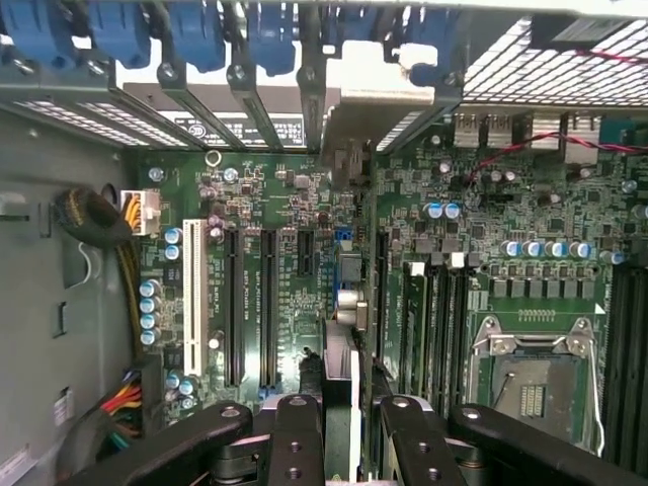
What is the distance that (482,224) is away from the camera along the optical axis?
229 mm

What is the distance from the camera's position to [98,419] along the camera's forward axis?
7.07 inches

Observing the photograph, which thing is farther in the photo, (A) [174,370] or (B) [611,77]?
(A) [174,370]

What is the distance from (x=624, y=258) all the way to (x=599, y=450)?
11.4cm

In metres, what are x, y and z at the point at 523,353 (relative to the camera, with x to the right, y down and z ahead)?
(0.118, 0.062, 0.233)

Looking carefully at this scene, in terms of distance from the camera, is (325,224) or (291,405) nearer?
(291,405)

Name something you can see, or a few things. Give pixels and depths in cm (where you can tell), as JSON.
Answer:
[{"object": "square silver processor socket", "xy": [537, 380], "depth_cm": 23.4}, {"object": "gpu", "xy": [342, 344]}]

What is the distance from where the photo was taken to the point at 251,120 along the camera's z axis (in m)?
0.15

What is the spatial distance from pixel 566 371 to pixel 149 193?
0.26 meters

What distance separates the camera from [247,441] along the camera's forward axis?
0.308ft

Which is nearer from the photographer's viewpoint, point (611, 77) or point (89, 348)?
point (611, 77)

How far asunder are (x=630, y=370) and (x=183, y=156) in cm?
28.8

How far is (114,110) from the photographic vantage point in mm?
139

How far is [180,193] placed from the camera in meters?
0.22

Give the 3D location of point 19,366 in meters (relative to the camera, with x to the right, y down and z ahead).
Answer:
(-0.113, 0.044, 0.147)

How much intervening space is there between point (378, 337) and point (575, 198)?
0.14 meters

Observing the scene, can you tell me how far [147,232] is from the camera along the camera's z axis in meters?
0.21

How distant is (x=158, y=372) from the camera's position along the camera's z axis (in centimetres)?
22.3
